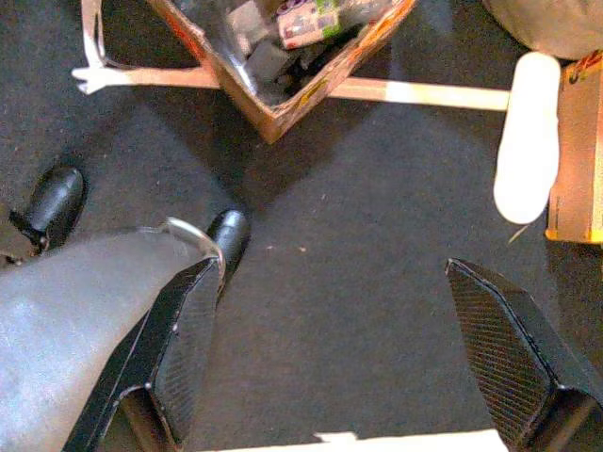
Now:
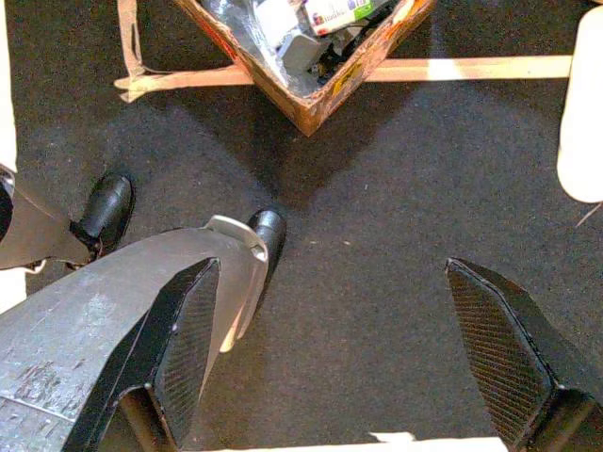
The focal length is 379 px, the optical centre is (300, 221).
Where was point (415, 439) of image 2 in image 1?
[357, 438]
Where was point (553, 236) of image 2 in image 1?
[488, 252]
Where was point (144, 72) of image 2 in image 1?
[106, 65]
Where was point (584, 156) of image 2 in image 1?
[516, 181]
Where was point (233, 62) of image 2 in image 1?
[200, 65]
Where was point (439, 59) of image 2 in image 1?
[397, 83]
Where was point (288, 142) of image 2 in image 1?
[251, 148]
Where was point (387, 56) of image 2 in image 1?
[350, 75]
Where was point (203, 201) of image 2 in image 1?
[160, 201]
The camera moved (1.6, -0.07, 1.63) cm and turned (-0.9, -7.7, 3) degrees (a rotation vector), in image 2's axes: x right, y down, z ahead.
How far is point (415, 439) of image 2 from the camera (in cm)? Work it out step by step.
In image 1: (357, 438)
Lens distortion: small
Without the rotation = (357, 438) rotated by (0.9, 7.7, -3) degrees = (421, 432)
Disparity in y = 432 - 439 = -7 px, too small to triangulate
Estimated depth ~ 65.2 cm
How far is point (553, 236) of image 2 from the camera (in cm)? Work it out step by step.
In image 1: (488, 252)
Lens distortion: small
Without the rotation = (488, 252) rotated by (0.9, 7.7, -3) degrees = (558, 236)
Disparity in x = 558 - 553 = 5 px, too small to triangulate
Estimated depth ~ 62.6 cm
